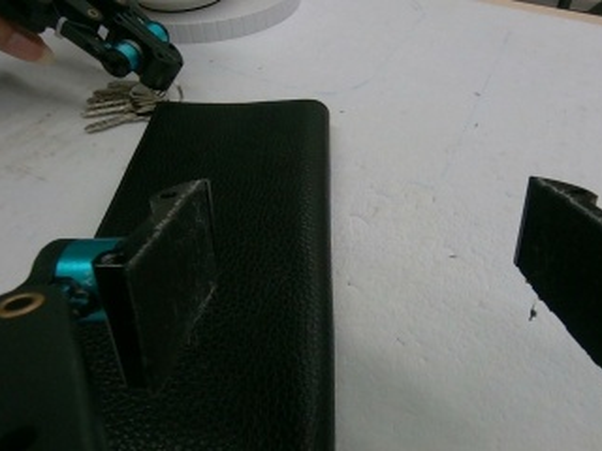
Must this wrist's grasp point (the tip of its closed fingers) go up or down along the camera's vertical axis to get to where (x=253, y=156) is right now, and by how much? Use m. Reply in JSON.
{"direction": "up", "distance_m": 0.038}

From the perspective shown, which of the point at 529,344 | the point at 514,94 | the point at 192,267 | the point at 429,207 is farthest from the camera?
the point at 514,94

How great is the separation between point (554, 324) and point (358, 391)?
79 millimetres

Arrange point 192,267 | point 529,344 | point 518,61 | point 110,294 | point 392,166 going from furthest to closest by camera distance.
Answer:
1. point 518,61
2. point 392,166
3. point 529,344
4. point 192,267
5. point 110,294

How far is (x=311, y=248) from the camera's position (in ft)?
0.51

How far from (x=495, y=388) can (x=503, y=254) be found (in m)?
0.06

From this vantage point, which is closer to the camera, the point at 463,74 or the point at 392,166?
the point at 392,166

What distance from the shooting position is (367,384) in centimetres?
13.8

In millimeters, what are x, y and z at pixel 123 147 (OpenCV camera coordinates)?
(-98, -43, 235)

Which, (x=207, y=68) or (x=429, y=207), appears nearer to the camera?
(x=429, y=207)

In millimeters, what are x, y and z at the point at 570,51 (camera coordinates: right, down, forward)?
(197, -127, 281)

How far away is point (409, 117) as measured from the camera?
0.781 ft

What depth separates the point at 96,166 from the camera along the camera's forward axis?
0.738ft

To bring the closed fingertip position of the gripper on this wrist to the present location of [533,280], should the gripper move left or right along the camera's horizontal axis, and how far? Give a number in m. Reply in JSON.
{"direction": "right", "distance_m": 0.040}

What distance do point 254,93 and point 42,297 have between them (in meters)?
0.22

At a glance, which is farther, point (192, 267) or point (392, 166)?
point (392, 166)

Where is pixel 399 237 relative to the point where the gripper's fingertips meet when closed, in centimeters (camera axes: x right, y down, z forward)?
(2.6, -0.1, 6.8)

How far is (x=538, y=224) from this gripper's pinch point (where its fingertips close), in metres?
0.04

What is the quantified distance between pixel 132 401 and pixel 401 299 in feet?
0.32

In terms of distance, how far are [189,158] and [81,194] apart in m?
0.06

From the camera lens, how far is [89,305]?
0.248 ft

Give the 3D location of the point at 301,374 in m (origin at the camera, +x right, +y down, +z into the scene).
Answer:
(0.001, 0.045, 0.123)

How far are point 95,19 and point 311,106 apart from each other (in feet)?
0.40

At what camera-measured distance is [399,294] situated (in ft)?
0.53

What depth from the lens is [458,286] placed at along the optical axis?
6.29 inches

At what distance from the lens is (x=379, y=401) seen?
13.4cm

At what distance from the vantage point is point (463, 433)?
125mm
